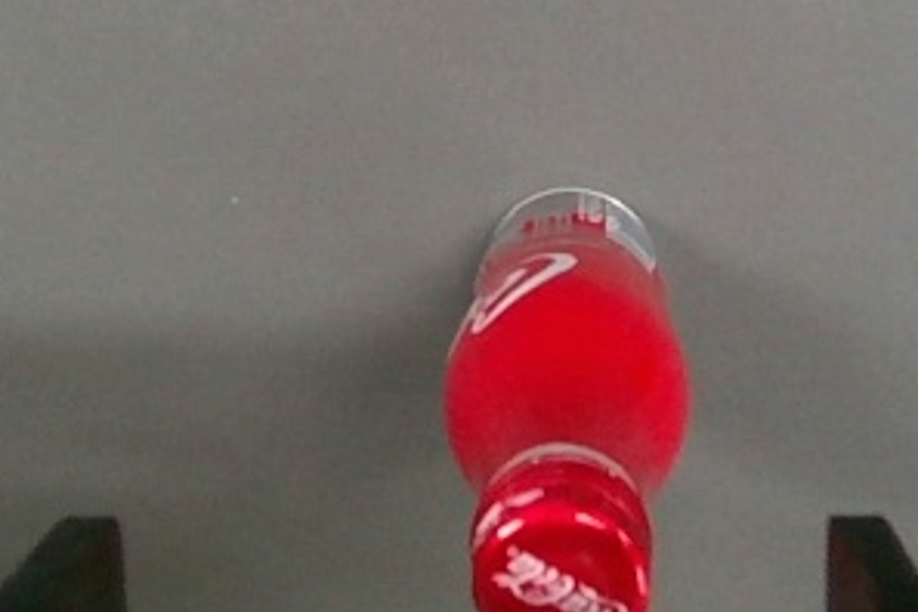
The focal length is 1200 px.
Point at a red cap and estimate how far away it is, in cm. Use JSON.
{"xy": [561, 545], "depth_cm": 17.4}
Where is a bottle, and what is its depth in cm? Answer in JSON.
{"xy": [567, 369], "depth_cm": 22.3}
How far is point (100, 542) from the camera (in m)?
0.138
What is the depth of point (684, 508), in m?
0.365
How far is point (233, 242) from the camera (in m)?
0.359
